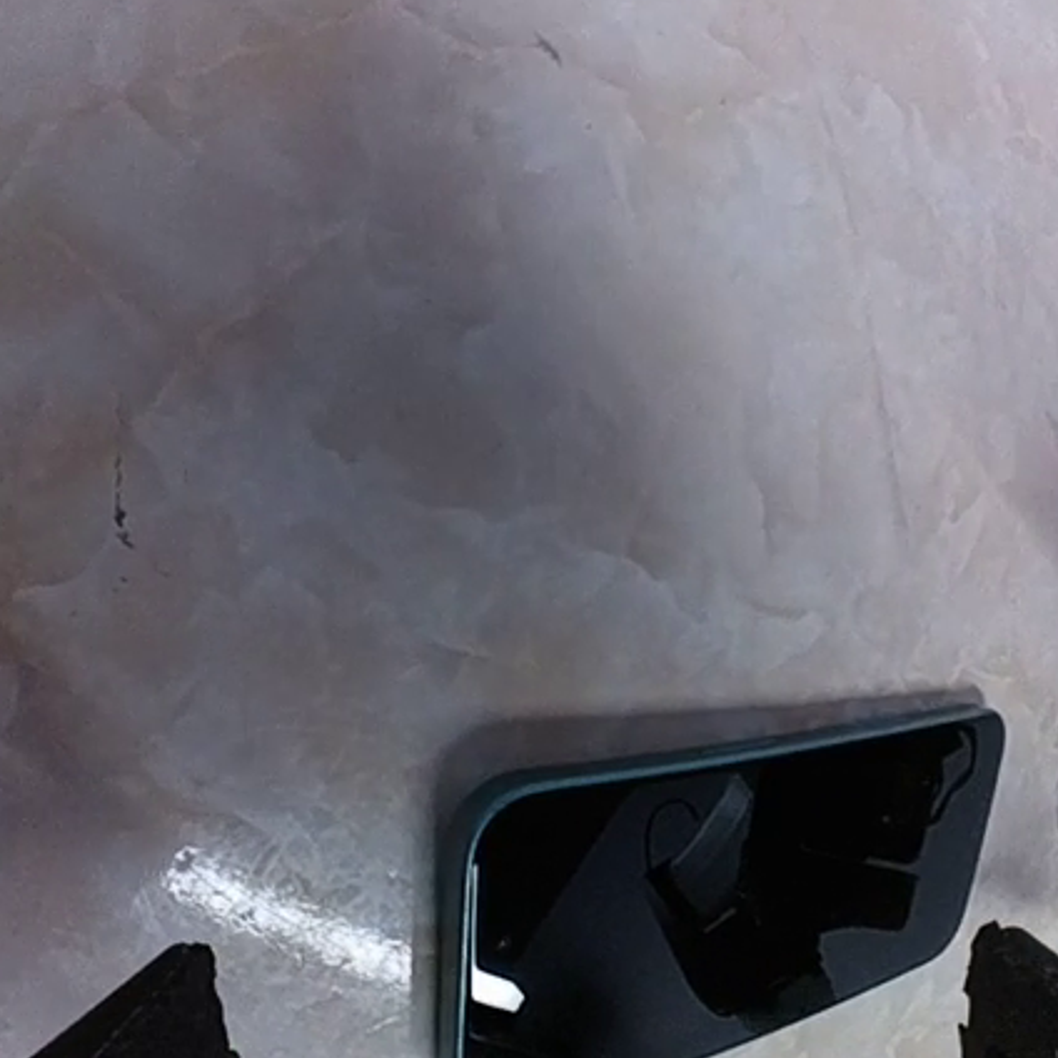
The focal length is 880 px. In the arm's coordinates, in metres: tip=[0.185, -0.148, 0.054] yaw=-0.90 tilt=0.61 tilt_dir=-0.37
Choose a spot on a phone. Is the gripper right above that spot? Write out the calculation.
Phone: pixel (645, 914)
Spot straight below the gripper: (456, 862)
Error right in the image ≈ 0.034 m
Error up in the image ≈ -0.020 m
Image right, in the arm's axes = (cos(yaw), sin(yaw)) = (cos(-0.90), sin(-0.90)) = (0.622, -0.783)
Image up, in the arm's axes = (-sin(yaw), cos(yaw)) = (0.783, 0.622)
Move = error right × image right + error up × image up = 0.034 × (0.622, -0.783) + (-0.020) × (0.783, 0.622) = (0.005, -0.039) m
Goal = tip + move = (0.185, -0.148) + (0.005, -0.039) = (0.190, -0.187) m
Length of the move = √(0.005² + (-0.039)²) = 0.039 m
Lined up (within 0.02 m)? 0.039 ≥ 0.02, so no
